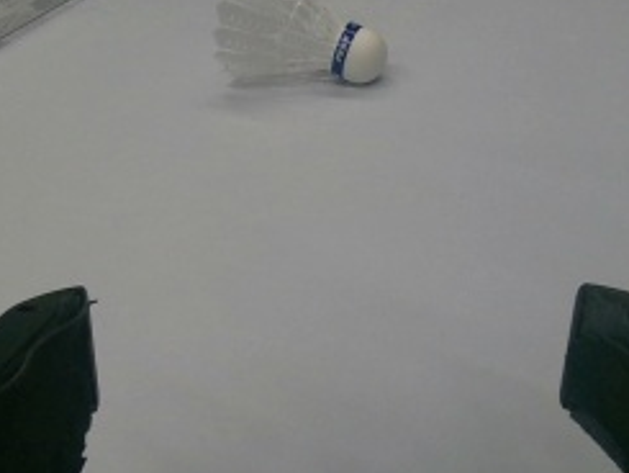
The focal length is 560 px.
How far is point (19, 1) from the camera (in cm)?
41.5
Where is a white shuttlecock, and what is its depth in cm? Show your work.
Position in the image: (281, 37)
Edges: (219, 21), (360, 27)
Size in the image = sqrt((360 - 219)^2 + (27 - 21)^2) = 141 px
Actual size: about 6.8 cm
Distance = focal length * actual size / size in the image = 560 * 6.8 / 141 = 27.0 cm
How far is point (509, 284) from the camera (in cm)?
18.1
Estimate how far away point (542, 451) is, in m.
0.141
